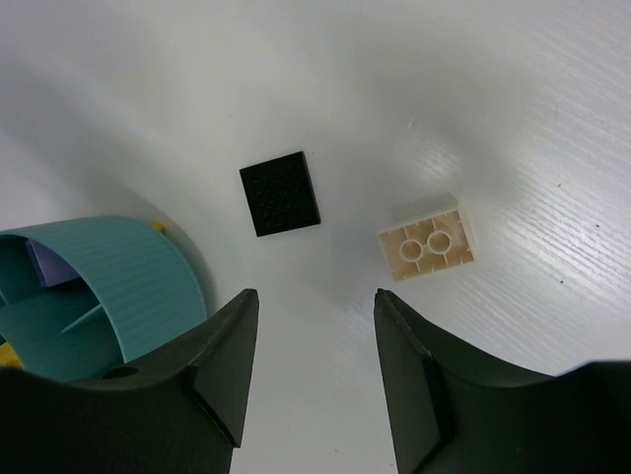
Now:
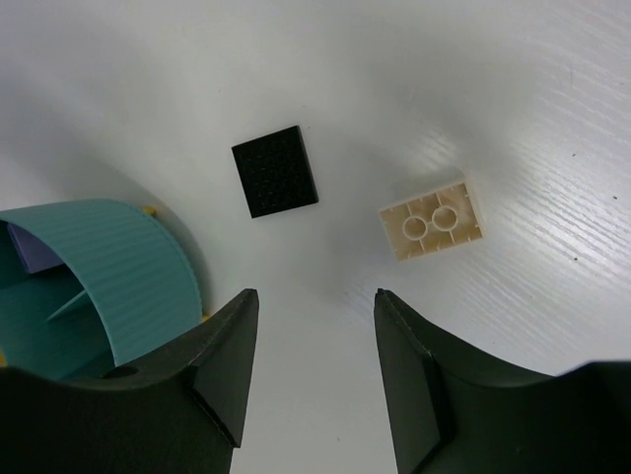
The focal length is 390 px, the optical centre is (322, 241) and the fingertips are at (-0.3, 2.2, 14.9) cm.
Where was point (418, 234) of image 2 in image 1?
[414, 256]
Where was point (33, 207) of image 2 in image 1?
[51, 224]
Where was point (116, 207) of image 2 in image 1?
[128, 224]
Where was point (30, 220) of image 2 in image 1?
[48, 236]
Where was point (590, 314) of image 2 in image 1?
[575, 334]
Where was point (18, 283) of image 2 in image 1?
[35, 296]
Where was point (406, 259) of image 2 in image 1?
[402, 279]
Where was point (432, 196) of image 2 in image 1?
[427, 221]
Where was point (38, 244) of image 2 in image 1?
[56, 259]
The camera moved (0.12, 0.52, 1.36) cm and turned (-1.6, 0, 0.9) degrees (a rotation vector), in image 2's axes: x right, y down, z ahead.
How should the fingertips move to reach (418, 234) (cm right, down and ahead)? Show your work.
Match in image 1: (414, 256)
Lens distortion: small
Corrected for the turn = (414, 256) rotated by (1.6, 0, -0.9) degrees = (414, 244)
Disparity in y = 244 - 234 = 10 px
Pixels from centre = 244 - 241 = 3 px
Depth = (focal length × move down - pixels from centre × move ahead) / disparity = (390 × 0.52 - 3 × 1.36) / 10 = (202.8 - 4.08) / 10 = 198.72 / 10 = 19.9 cm
Right of the camera = (x - centre x) × depth / focal length = (418 - 322) × 19.9 / 390 = 4.9 cm
Down from the camera = (y - centre y) × depth / focal length = (234 - 241) × 19.9 / 390 = -0.4 cm
Offset = (right, down, depth) - fingertips = (4.9, -0.4, 19.9) - (-0.3, 2.2, 14.9) = (5.2, -2.6, 5.0) cm
If I closed now, would that point be between the fingertips? no
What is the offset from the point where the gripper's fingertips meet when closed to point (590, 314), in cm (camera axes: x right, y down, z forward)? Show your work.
Match in image 1: (575, 334)
Lens distortion: small
Corrected for the turn = (575, 334) rotated by (1.6, 0, -0.9) degrees = (575, 319)
Disparity in x = 575 - 590 = -15 px
Pixels from centre = 575 - 322 = 253 px
Depth = (focal length × move right - pixels from centre × move ahead) / disparity = (390 × 0.12 - 253 × 1.36) / (-15) = (46.8 - 344.08) / (-15) = -297.28 / (-15) = 19.8 cm
Right of the camera ≈ 13.8 cm
Down from the camera ≈ 3.7 cm
Offset = (right, down, depth) - fingertips = (13.8, 3.7, 19.8) - (-0.3, 2.2, 14.9) = (14.1, 1.5, 4.9) cm
If I closed now, would that point be between the fingertips? no
